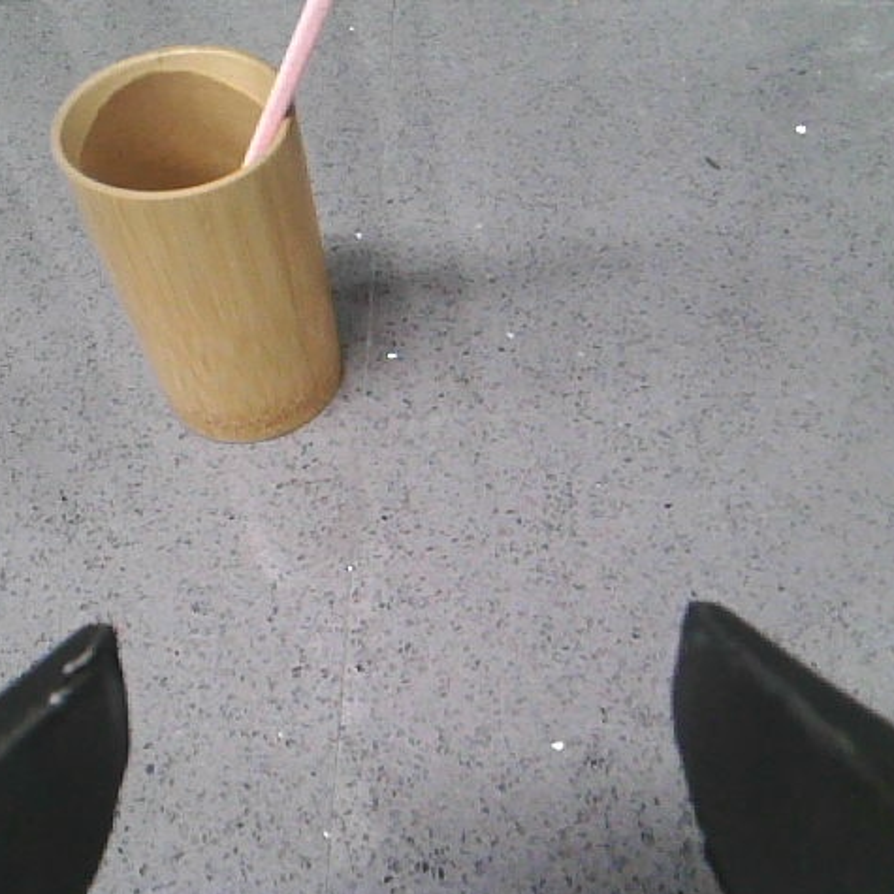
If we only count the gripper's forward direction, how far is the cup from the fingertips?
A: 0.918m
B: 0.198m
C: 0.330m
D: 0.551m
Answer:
B: 0.198m
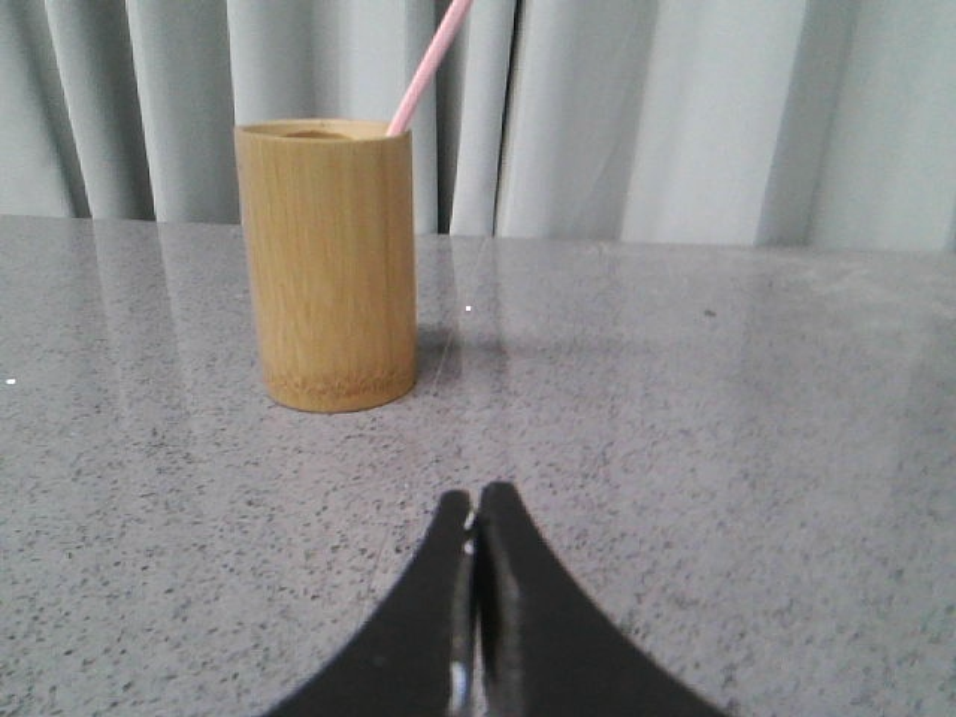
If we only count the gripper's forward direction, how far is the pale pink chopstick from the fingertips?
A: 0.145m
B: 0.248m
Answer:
B: 0.248m
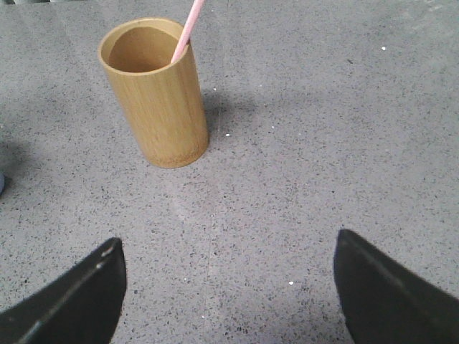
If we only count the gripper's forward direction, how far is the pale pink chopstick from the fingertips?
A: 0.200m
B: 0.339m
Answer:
A: 0.200m
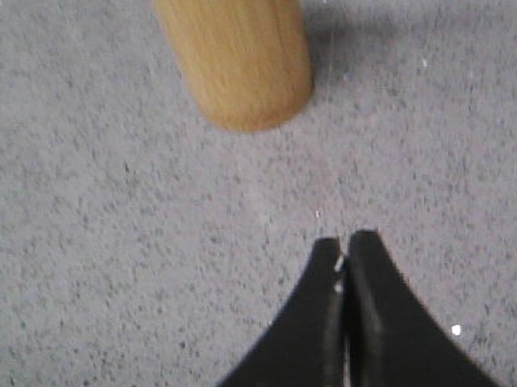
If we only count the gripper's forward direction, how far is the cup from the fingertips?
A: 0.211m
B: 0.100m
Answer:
A: 0.211m
